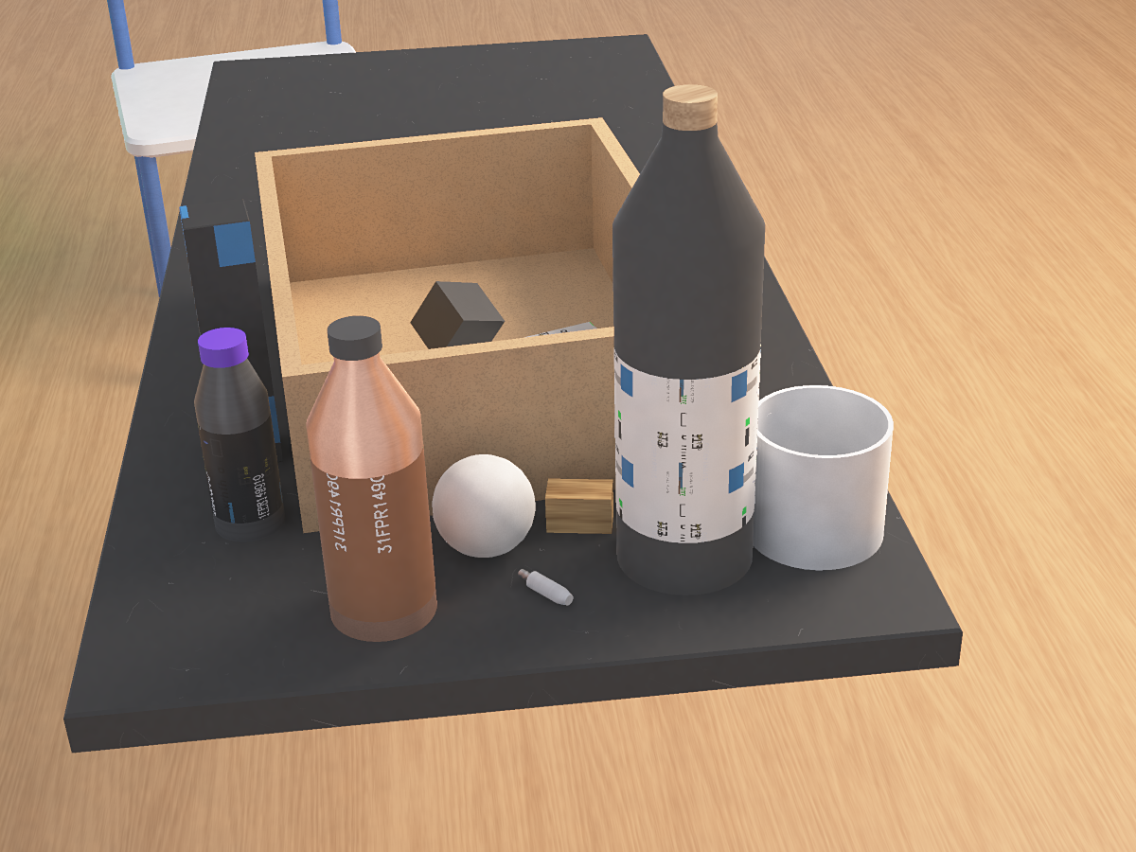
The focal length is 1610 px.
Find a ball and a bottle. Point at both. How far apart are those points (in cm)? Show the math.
Ball: pixel (483, 505), depth ≈ 100.9 cm
Bottle: pixel (686, 358), depth ≈ 92.3 cm
Difference in the image plane ≈ 15.0 cm
Depth difference = 100.9 − 92.3 = 8.6 cm
Straight-line distance = √(difference in the image plane² + depth difference²) = √(15.0² + 8.6²) = 17.3 cm
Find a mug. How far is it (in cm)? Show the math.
Pixel: (821, 490)
Edge pixels: (819, 569), (827, 386)
Size in pixels = √((827 − 819)² + (569 − 386)²) = 183 px
Physical size ≈ 12.3 cm
Distance from the camera = focal length × physical size ÷ size in pixels = 1610 × 12.3 ÷ 183 = 108.2 cm
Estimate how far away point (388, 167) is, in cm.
137.3
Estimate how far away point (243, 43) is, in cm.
453.2
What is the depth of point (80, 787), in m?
1.98
